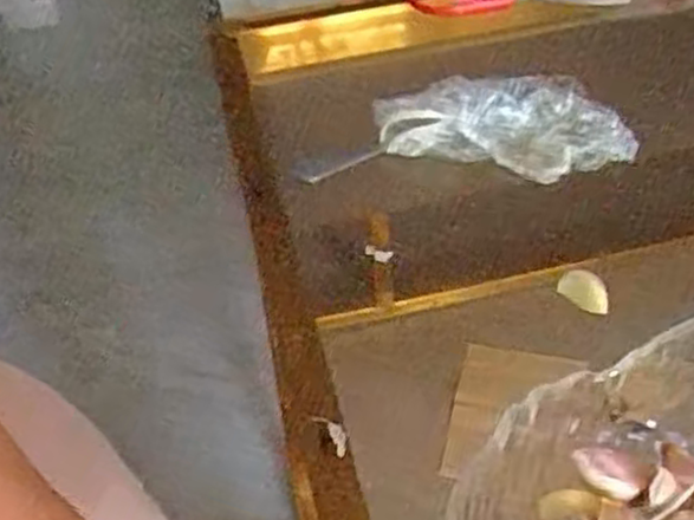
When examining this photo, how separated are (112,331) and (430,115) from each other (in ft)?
1.935

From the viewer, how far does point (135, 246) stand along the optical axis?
1.120m

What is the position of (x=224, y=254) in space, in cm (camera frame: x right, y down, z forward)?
(-15.0, -0.7, 108.2)

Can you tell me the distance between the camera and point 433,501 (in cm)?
81.7

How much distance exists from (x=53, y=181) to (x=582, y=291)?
87.5 centimetres

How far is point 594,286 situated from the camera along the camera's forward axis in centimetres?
44.2

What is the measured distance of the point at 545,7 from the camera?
2.298ft

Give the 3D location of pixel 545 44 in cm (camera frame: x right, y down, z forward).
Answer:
(16.8, -18.3, 74.2)

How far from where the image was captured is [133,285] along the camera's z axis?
3.562 feet

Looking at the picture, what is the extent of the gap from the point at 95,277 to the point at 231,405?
278 mm

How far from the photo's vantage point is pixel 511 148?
1.711ft

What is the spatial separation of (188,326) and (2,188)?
0.359 metres

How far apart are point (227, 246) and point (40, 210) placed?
0.886 feet

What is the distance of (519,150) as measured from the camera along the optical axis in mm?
520

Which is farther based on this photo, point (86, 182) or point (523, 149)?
point (86, 182)

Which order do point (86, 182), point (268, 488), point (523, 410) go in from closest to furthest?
point (523, 410) → point (268, 488) → point (86, 182)

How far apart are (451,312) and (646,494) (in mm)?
623

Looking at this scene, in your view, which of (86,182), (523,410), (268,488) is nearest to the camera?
(523,410)

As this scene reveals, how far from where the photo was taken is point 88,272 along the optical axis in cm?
107.8

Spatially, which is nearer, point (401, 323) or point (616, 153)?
point (616, 153)

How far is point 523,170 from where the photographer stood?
20.60 inches

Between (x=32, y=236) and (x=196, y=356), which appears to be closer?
(x=196, y=356)

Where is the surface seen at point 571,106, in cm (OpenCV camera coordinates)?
(13.8, -9.4, 54.0)
